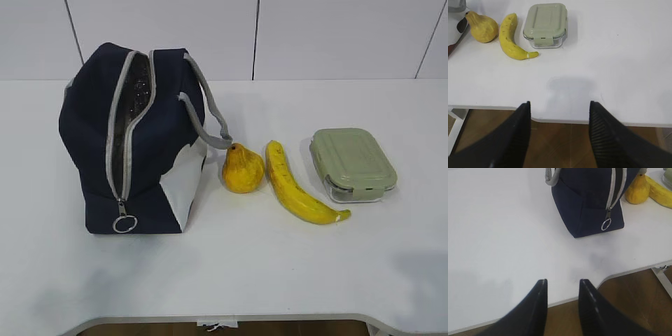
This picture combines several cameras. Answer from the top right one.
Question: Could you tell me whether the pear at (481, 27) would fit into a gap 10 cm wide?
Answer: Yep.

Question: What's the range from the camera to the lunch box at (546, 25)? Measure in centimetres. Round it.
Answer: 42 cm.

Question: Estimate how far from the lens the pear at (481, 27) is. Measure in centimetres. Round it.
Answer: 44 cm.

